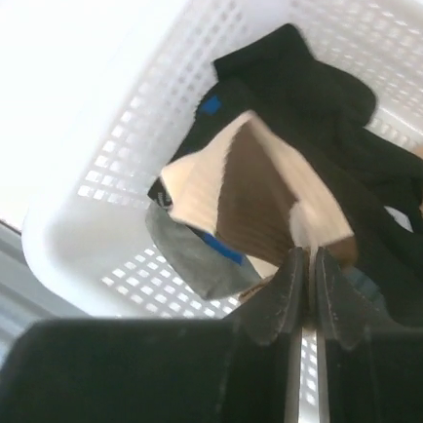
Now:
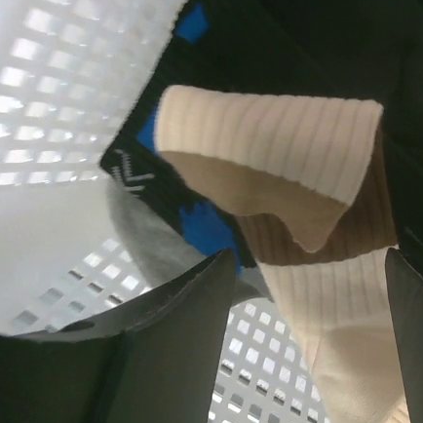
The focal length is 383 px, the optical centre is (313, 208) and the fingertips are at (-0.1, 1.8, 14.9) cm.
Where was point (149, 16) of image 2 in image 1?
[185, 101]
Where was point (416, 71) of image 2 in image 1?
[344, 125]
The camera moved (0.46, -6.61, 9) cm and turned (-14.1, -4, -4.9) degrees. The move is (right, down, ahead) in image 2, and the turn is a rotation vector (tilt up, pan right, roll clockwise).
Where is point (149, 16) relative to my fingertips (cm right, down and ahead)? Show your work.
Same point in image 1: (185, 101)
Lens distortion: small
Without the rotation = (185, 101) rotated by (14.1, 4, 4.9) degrees = (216, -18)
Disparity in x = 216 - 149 = 67 px
Pixels from centre = 216 - 313 = -97 px
Depth = (focal length * move right - pixels from centre * move ahead) / disparity = (383 * 0.46 - (-97) * 9) / 67 = (176.18 - (-873)) / 67 = 1049.18 / 67 = 15.7 cm
Right of the camera = (x - centre x) * depth / focal length = (149 - 313) * 15.7 / 383 = -6.7 cm
Down from the camera = (y - centre y) * depth / focal length = (16 - 208) * 15.7 / 383 = -7.9 cm
From the fingertips = (right, down, depth) - fingertips = (-6.7, -7.9, 15.7) - (-0.1, 1.8, 14.9) = (-6.6, -9.7, 0.8) cm
Between the fingers? no
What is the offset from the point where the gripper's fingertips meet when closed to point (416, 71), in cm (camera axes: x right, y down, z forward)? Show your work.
Same point in image 1: (344, 125)
Lens distortion: small
Without the rotation = (344, 125) rotated by (14.1, 4, 4.9) degrees = (387, 22)
Disparity in y = 22 - 71 = -49 px
Pixels from centre = 22 - 208 = -186 px
Depth = (focal length * move down - pixels from centre * move ahead) / disparity = (383 * (-6.61) - (-186) * 9) / (-49) = (-2531.63 - (-1674)) / (-49) = -857.63 / (-49) = 17.5 cm
Right of the camera = (x - centre x) * depth / focal length = (416 - 313) * 17.5 / 383 = 4.7 cm
Down from the camera = (y - centre y) * depth / focal length = (71 - 208) * 17.5 / 383 = -6.3 cm
From the fingertips = (right, down, depth) - fingertips = (4.7, -6.3, 17.5) - (-0.1, 1.8, 14.9) = (4.8, -8.1, 2.6) cm
Between the fingers? no
